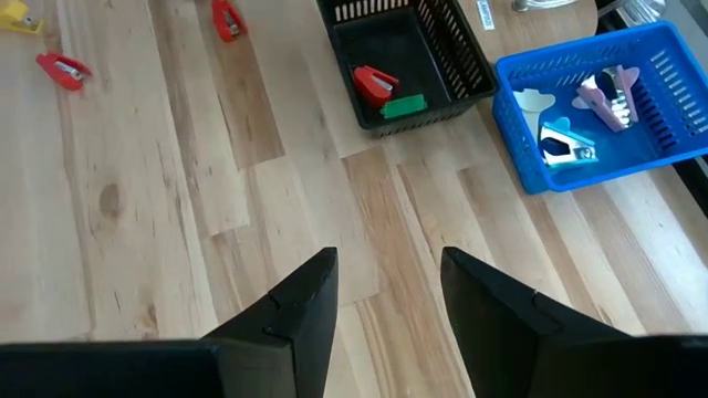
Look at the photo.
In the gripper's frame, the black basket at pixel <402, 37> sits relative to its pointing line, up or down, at 0.081 m up.
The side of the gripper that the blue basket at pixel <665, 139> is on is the right.
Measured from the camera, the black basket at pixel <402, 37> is 0.348 m away.
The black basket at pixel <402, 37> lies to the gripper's right.
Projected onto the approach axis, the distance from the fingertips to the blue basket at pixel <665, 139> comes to 0.206 m.
